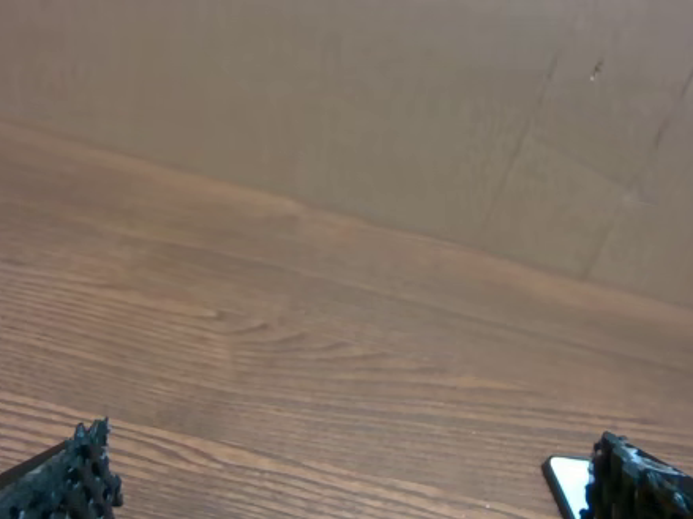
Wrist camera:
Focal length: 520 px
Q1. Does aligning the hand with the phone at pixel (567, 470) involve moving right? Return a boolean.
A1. True

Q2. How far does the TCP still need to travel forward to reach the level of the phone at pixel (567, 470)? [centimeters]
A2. The phone at pixel (567, 470) is 18 centimeters ahead.

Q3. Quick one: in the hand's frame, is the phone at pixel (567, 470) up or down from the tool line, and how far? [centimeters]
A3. Shift 19 centimeters down.

